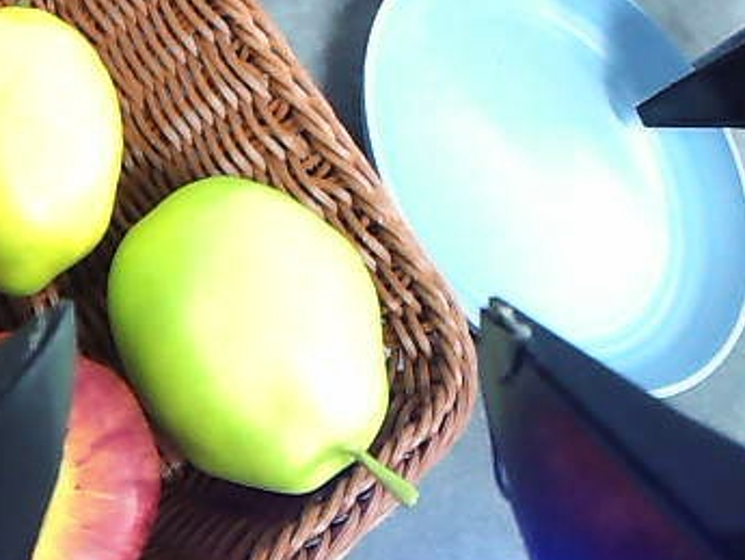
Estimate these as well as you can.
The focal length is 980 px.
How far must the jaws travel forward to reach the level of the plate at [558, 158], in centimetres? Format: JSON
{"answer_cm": 29.2}
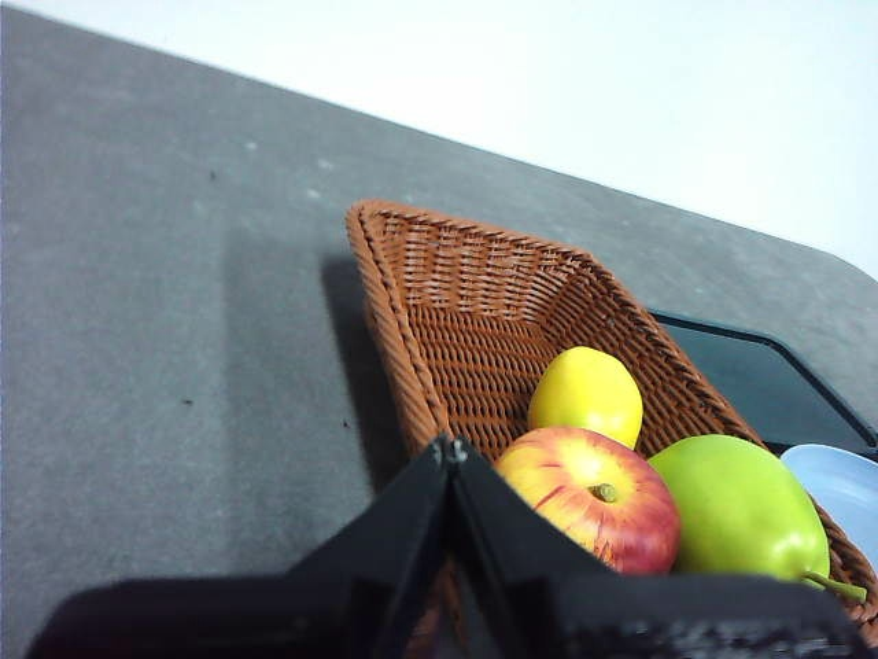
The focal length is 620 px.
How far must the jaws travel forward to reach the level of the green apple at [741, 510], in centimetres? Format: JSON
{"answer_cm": 9.2}
